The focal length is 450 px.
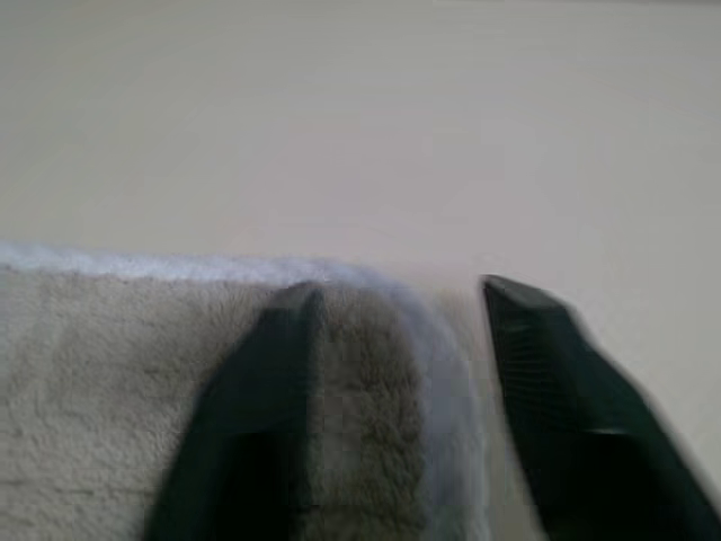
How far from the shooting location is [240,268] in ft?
0.38

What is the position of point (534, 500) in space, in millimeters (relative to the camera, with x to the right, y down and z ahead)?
(29, 38, 72)

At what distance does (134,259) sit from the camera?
11.5 cm

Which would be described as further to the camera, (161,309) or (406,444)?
(161,309)

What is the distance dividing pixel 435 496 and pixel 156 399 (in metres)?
0.06

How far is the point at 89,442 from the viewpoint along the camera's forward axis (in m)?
0.09

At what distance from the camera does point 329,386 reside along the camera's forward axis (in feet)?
0.31

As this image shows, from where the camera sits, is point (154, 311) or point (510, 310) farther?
point (154, 311)

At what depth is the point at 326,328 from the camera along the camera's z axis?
102mm

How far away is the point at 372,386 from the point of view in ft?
0.31

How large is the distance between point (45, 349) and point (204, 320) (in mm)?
37

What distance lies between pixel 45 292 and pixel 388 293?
0.09 m

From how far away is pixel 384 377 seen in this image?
95 millimetres

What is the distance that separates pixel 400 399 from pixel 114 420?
61 millimetres

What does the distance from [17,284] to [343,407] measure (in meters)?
0.09

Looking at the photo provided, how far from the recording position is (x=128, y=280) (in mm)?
117

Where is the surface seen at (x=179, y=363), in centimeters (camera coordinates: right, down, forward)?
(-4.0, 2.1, 10.1)

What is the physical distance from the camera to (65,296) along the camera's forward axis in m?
0.11

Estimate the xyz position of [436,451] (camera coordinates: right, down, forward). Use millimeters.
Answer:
(16, 35, 85)

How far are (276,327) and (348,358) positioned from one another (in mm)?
29

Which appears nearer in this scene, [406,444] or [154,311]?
[406,444]
